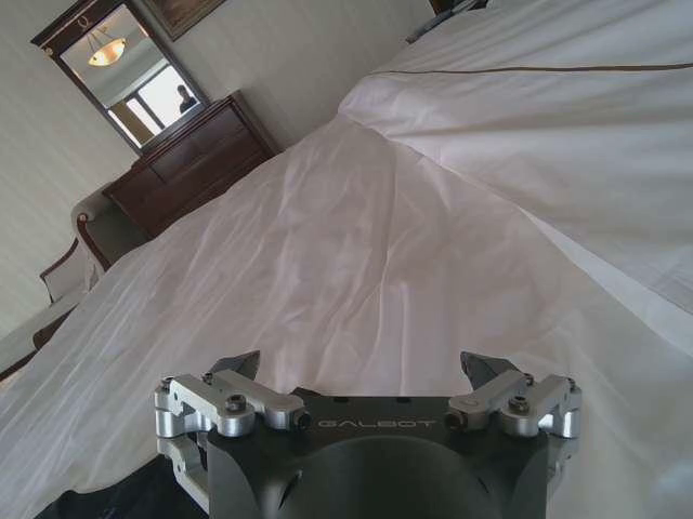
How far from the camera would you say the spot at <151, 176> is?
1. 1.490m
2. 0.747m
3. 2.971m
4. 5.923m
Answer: 3. 2.971m
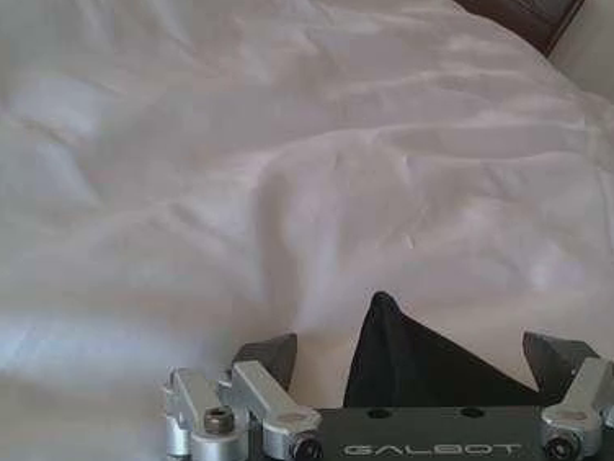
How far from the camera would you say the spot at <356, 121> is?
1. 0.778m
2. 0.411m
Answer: 2. 0.411m
